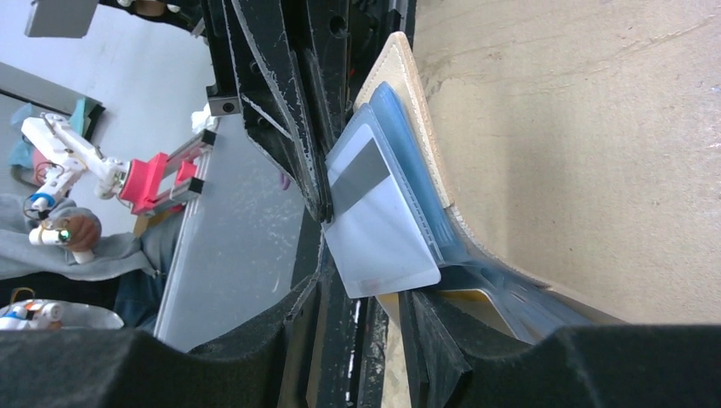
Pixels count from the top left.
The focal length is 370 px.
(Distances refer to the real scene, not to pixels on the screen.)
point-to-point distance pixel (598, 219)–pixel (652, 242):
2.8 cm
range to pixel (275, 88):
15.4 cm
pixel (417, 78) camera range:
11.1 cm
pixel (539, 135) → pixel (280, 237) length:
32.0 cm
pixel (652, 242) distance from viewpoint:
18.7 cm
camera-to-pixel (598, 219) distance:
20.9 cm
